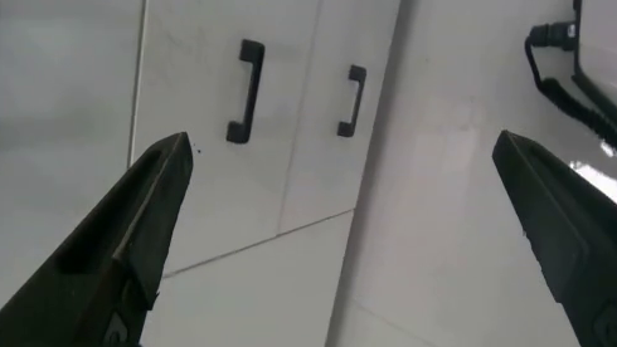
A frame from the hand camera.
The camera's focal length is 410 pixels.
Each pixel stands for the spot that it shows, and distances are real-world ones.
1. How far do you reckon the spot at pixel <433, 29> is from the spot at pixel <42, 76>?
Close to 25.5 inches.
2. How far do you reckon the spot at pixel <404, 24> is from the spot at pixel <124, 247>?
Close to 30.2 inches.
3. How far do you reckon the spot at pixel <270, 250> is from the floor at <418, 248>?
Close to 14.2 inches.
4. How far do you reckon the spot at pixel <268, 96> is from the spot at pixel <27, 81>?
Close to 8.9 inches.
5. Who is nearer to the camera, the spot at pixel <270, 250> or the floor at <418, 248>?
That's the spot at pixel <270, 250>.
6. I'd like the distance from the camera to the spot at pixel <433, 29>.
The camera is 29.1 inches from the spot at pixel <433, 29>.
